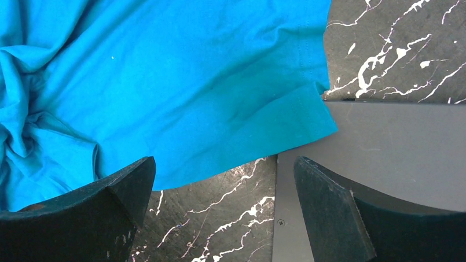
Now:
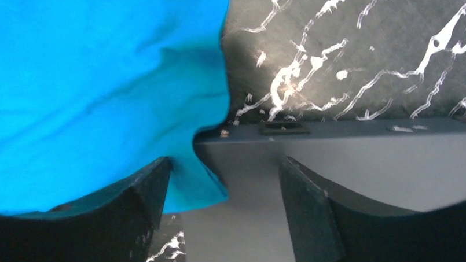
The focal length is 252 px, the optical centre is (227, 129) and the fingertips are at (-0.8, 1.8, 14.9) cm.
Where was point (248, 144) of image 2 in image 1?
[342, 104]
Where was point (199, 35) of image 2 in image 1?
[309, 20]
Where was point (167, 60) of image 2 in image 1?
[281, 39]
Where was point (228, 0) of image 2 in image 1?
out of view
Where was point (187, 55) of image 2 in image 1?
[297, 35]
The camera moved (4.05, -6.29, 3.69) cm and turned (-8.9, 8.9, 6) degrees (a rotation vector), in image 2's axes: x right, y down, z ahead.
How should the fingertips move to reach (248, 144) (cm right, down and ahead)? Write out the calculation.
Match in image 1: (342, 104)
Lens distortion: small
Corrected for the turn = (342, 104) rotated by (8.9, -8.9, -6) degrees = (295, 56)
Disparity in y = 56 - 144 = -88 px
Pixels from centre = 56 - 129 = -73 px
Depth = (focal length * move down - pixels from centre * move ahead) / disparity = (252 * (-6.29) - (-73) * 3.69) / (-88) = (-1585.08 - (-269.37)) / (-88) = -1315.71 / (-88) = 15.0 cm
Right of the camera = (x - centre x) * depth / focal length = (248 - 227) * 15.0 / 252 = 1.2 cm
Down from the camera = (y - centre y) * depth / focal length = (144 - 129) * 15.0 / 252 = 0.9 cm
Offset = (right, down, depth) - fingertips = (1.2, 0.9, 15.0) - (-0.8, 1.8, 14.9) = (2.0, -0.9, 0.1) cm
Between the fingers? maybe
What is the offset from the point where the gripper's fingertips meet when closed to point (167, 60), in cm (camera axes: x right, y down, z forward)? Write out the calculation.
Match in image 1: (281, 39)
Lens distortion: small
Corrected for the turn = (281, 39) rotated by (8.9, -8.9, -6) degrees = (231, -9)
Disparity in y = -9 - 60 = -69 px
Pixels from centre = -9 - 129 = -138 px
Depth = (focal length * move down - pixels from centre * move ahead) / disparity = (252 * (-6.29) - (-138) * 3.69) / (-69) = (-1585.08 - (-509.22)) / (-69) = -1075.86 / (-69) = 15.6 cm
Right of the camera = (x - centre x) * depth / focal length = (167 - 227) * 15.6 / 252 = -3.7 cm
Down from the camera = (y - centre y) * depth / focal length = (60 - 129) * 15.6 / 252 = -4.3 cm
Offset = (right, down, depth) - fingertips = (-3.7, -4.3, 15.6) - (-0.8, 1.8, 14.9) = (-2.9, -6.1, 0.7) cm
Between the fingers? no
